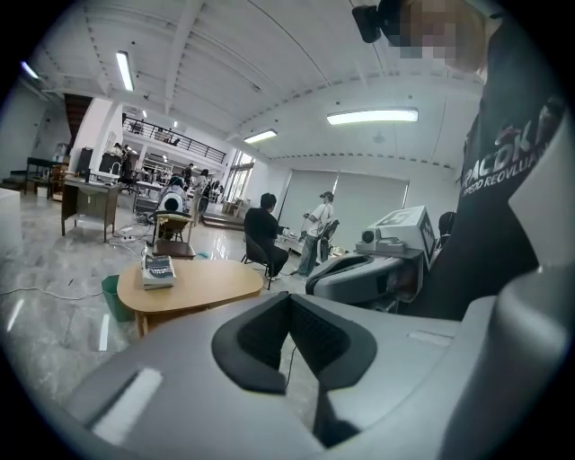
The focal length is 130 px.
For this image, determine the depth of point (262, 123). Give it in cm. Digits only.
270.1
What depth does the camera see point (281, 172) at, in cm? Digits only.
467.0
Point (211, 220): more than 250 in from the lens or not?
no
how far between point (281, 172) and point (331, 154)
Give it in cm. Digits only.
194.9
